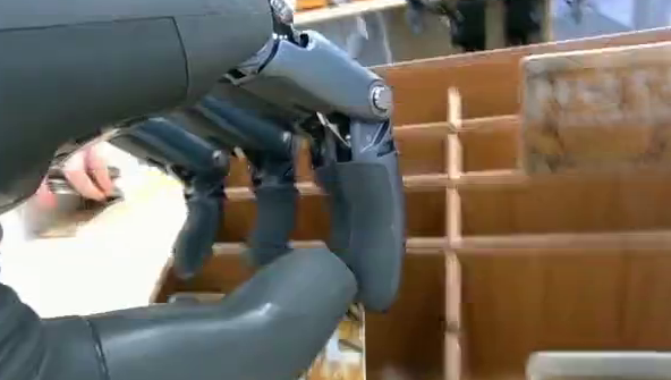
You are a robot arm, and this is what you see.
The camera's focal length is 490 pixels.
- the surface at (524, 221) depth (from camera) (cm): 15.6
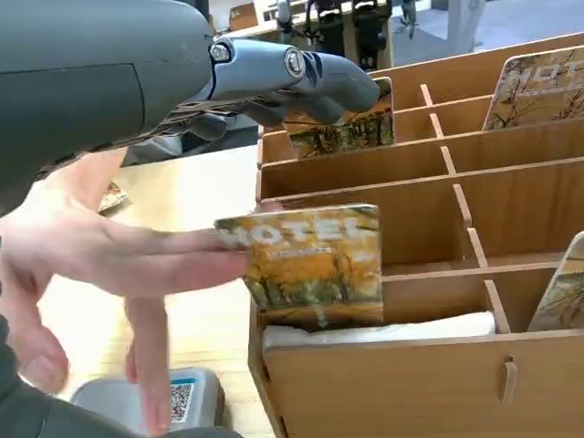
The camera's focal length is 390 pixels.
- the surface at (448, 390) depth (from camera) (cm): 16.1
